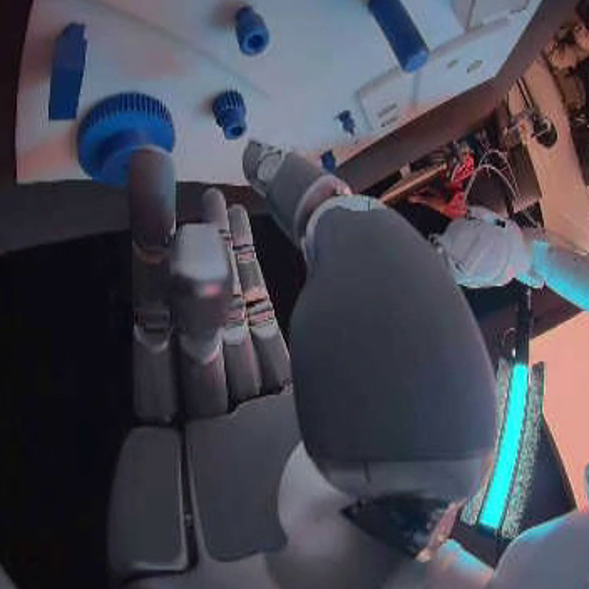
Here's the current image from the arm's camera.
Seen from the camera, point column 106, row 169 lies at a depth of ninety-six millimetres.
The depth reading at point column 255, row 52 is seventy-five millimetres.
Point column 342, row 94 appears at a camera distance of one hundred seventy-two millimetres.
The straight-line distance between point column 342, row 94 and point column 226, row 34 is one hundred thirty-two millimetres.
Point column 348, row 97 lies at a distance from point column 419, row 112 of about one hundred sixty-two millimetres.
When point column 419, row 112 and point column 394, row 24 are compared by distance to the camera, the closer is point column 394, row 24.
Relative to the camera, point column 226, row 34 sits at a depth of seventy-six millimetres.
